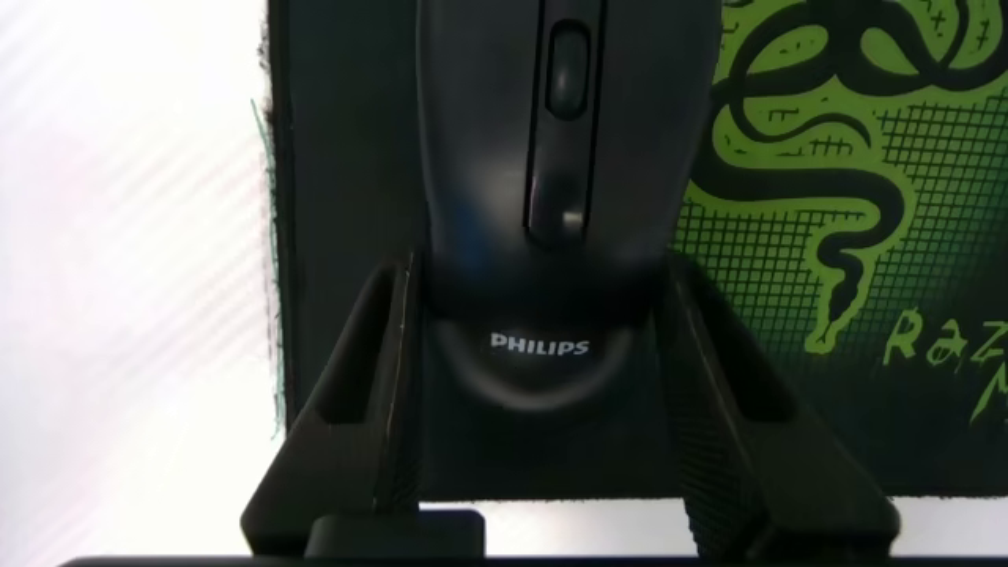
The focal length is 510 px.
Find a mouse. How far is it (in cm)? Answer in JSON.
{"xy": [564, 81], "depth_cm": 8.4}
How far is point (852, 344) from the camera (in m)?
0.158
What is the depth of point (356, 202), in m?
0.132
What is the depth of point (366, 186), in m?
0.131
